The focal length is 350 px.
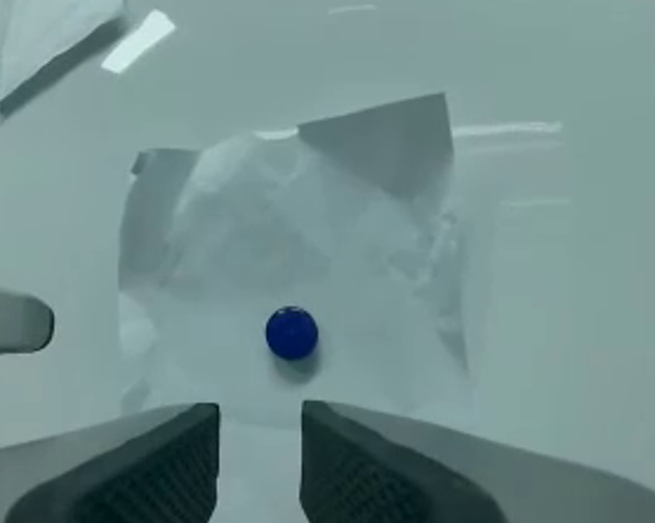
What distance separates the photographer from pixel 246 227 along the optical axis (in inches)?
8.21

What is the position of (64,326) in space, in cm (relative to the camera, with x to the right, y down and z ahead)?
(-20.4, 5.6, 23.4)

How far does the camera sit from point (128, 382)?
21.9 cm

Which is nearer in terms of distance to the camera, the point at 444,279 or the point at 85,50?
the point at 444,279

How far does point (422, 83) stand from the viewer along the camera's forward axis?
0.641ft

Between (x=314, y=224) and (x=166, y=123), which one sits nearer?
(x=314, y=224)

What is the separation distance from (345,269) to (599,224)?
142 mm

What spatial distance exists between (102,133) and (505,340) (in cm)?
31.5

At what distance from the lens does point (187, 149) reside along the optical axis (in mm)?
222

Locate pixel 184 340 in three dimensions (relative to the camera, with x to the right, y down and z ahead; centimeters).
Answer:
(-8.9, 5.2, 21.2)

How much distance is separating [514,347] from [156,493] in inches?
6.82

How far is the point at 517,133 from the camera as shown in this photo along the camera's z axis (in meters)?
0.184

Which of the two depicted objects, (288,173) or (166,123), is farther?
(166,123)

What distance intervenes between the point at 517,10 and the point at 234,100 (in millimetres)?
195

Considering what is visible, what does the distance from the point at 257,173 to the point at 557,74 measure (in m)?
0.191

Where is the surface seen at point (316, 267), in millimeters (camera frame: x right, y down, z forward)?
(-6, 3, 200)

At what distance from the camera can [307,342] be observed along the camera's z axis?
192 mm

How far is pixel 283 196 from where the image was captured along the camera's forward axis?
20.4cm

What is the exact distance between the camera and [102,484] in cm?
5.6

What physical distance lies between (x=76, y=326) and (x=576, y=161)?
0.350 metres

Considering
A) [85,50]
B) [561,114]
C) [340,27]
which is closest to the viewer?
[561,114]

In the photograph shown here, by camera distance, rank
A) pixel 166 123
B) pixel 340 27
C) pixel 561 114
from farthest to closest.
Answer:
pixel 166 123 → pixel 340 27 → pixel 561 114

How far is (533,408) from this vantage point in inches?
6.87
